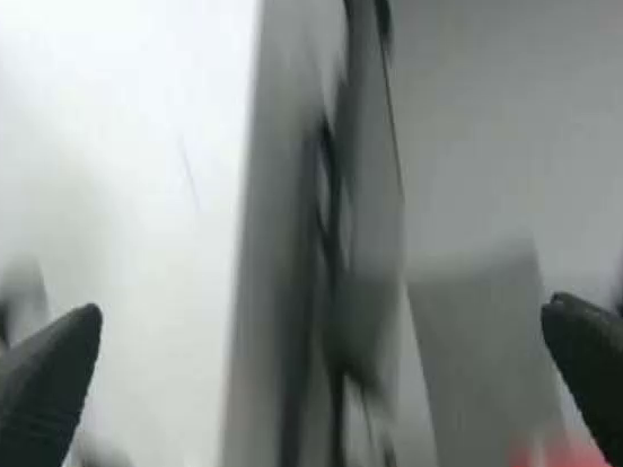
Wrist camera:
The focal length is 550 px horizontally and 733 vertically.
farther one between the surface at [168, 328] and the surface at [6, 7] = The surface at [6, 7].
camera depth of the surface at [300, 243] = 3.6 ft.
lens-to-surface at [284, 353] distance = 4.0 ft.
